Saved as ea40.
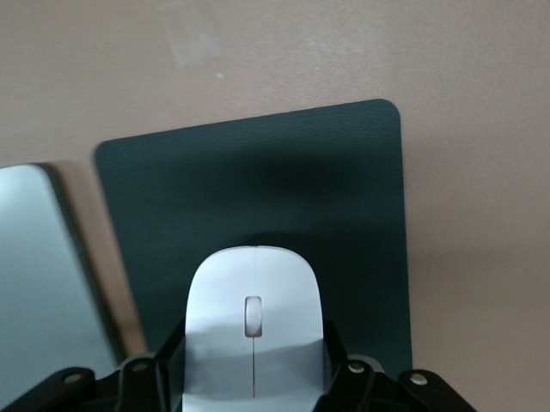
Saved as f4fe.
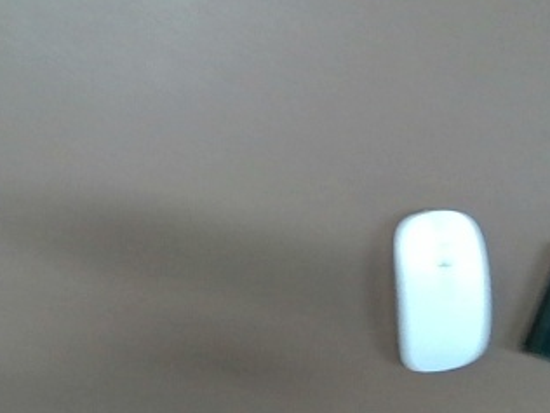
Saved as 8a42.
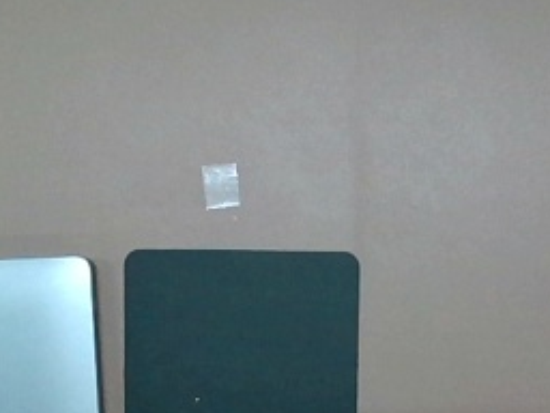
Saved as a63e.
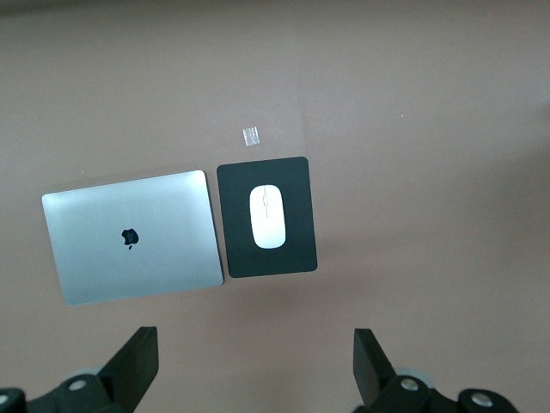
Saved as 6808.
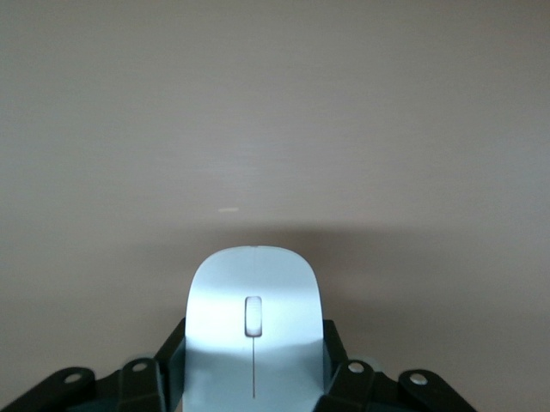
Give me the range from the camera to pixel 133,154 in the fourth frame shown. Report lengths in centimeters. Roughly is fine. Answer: 59
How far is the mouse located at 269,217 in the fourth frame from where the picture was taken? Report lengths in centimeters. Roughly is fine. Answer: 60
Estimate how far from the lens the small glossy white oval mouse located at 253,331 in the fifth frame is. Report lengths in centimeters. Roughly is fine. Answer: 14
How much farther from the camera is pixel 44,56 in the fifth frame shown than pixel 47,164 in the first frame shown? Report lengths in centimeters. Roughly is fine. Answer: 5
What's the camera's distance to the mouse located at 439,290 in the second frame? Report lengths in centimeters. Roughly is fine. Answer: 46
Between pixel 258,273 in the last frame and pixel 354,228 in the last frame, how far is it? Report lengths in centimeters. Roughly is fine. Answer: 11
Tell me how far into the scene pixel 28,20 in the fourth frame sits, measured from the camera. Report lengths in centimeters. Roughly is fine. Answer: 57
